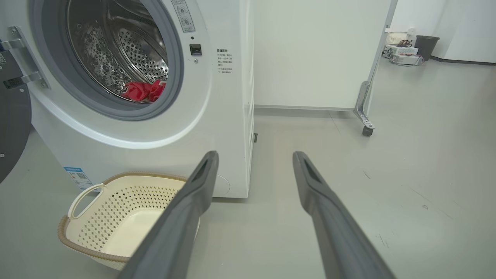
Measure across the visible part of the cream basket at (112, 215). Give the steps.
True span ≈ 21.4 cm
Edge pixels: (84, 254), (144, 172)
Span in pixels = sqrt((144 - 84)^2 + (254 - 172)^2) = 102 px
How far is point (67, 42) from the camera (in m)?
0.410
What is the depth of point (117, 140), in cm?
48.3
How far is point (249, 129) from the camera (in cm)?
54.4
